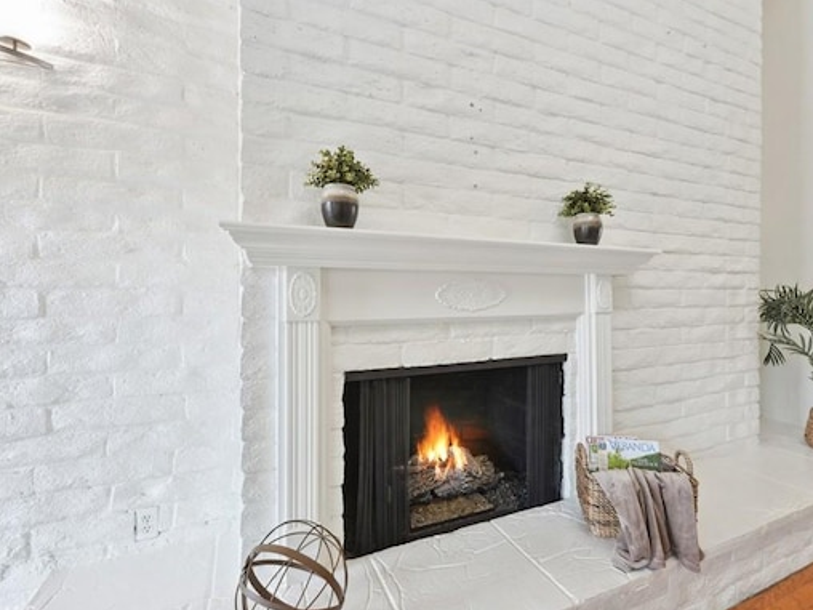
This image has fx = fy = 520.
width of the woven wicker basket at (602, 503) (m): 0.42
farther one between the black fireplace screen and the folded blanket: black fireplace screen
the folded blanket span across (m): 0.29
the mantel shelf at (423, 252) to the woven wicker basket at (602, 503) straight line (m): 1.07
